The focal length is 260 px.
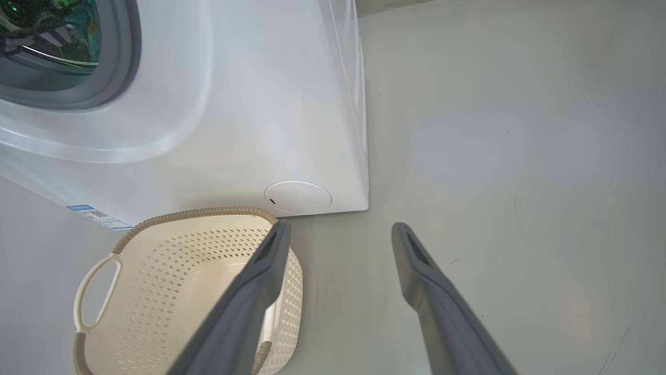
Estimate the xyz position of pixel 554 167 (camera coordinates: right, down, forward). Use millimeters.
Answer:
(353, -31, 400)

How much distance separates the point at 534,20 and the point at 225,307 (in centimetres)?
88.0

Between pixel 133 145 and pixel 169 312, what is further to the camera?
pixel 169 312

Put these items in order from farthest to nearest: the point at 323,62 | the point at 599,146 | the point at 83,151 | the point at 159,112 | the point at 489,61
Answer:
the point at 489,61 → the point at 599,146 → the point at 83,151 → the point at 159,112 → the point at 323,62

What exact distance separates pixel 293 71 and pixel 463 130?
0.390 meters

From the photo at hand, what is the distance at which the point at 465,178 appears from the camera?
0.430m

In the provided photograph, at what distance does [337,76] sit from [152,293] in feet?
1.404

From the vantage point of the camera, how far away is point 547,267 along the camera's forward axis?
32.9 cm

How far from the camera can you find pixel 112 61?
227mm

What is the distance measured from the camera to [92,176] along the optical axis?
1.191 ft

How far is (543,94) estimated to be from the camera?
484 mm

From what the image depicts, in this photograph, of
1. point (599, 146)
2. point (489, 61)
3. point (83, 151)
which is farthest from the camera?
point (489, 61)

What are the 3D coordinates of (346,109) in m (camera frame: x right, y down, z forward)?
(0.013, -0.077, 0.254)

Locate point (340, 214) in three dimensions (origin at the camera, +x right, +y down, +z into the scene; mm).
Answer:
(11, 48, 448)

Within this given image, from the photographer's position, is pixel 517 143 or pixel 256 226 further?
pixel 517 143

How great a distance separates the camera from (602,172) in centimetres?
37.6

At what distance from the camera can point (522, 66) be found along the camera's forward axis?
0.538 meters

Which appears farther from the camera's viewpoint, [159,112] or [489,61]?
[489,61]

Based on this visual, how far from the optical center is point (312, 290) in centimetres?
39.0

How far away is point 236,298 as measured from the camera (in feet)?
0.212

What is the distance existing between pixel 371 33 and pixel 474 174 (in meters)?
0.545

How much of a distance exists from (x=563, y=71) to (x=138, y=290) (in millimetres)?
870
